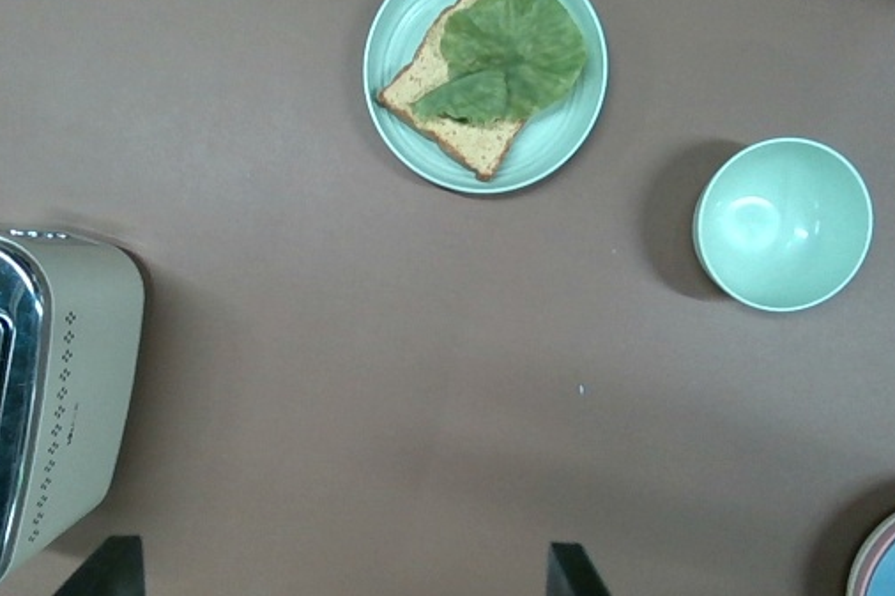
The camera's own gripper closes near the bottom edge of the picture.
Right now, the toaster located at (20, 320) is 14 inches from the gripper tips.
